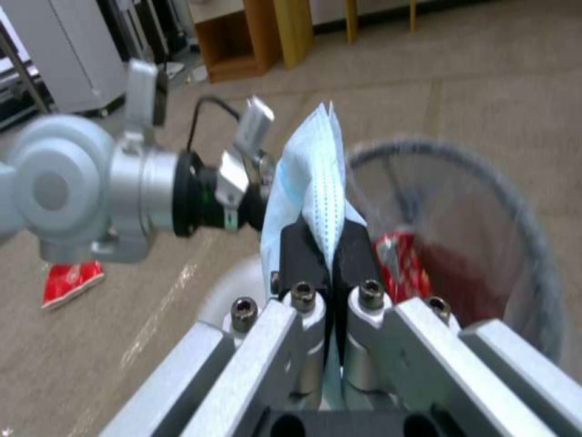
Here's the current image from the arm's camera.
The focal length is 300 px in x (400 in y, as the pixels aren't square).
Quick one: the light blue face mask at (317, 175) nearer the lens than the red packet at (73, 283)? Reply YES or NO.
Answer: YES
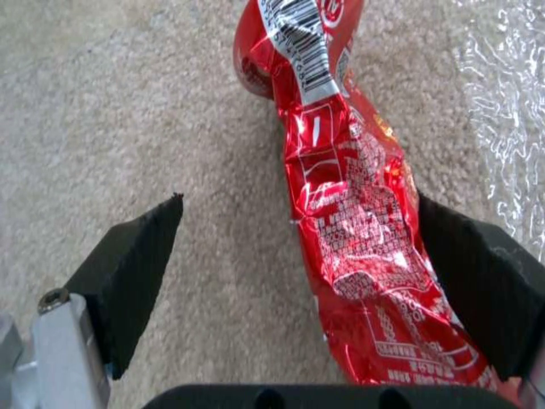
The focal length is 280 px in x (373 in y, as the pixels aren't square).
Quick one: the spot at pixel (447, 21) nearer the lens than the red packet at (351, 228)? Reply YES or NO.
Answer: NO
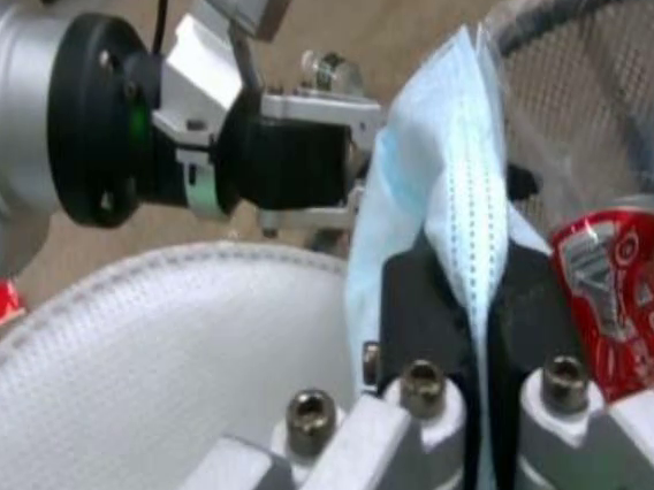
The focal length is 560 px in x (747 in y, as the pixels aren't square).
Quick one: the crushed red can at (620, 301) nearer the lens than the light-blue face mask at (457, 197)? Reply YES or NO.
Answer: NO
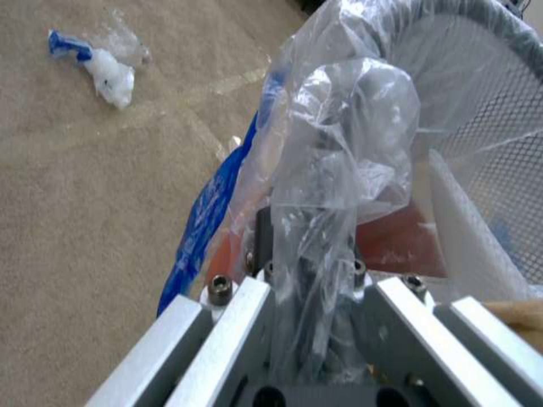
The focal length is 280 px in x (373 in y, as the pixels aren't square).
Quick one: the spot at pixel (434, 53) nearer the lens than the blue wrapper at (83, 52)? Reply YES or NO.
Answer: YES
